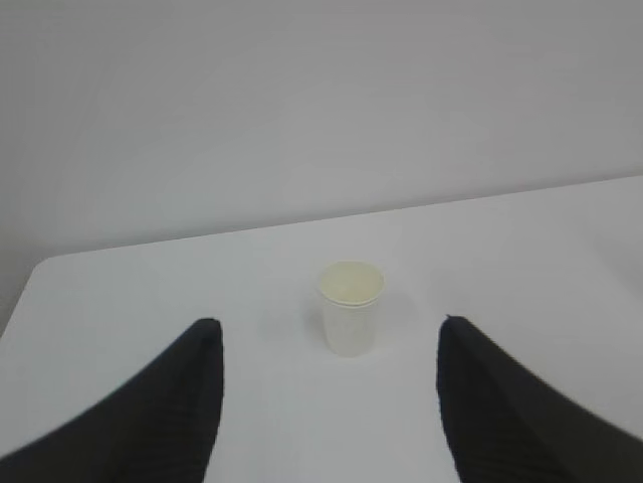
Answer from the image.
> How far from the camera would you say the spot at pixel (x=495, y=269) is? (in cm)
65.3 centimeters
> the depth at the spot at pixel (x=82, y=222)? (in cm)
71.8 centimeters
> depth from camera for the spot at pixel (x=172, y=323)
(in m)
0.589 meters
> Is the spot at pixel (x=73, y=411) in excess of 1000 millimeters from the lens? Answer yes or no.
no
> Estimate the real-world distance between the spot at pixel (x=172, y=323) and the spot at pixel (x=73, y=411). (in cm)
13.5 centimeters
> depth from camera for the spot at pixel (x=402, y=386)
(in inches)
19.8 inches
